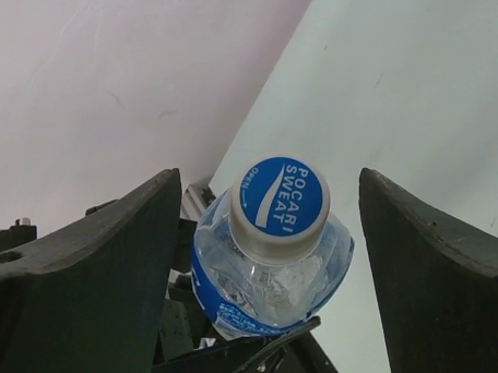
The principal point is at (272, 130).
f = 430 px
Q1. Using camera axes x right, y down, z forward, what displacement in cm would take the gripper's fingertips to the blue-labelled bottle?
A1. (0.1, 2.6, 0.7)

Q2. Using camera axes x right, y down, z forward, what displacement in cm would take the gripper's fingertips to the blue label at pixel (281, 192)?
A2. (0.4, 0.5, 0.1)

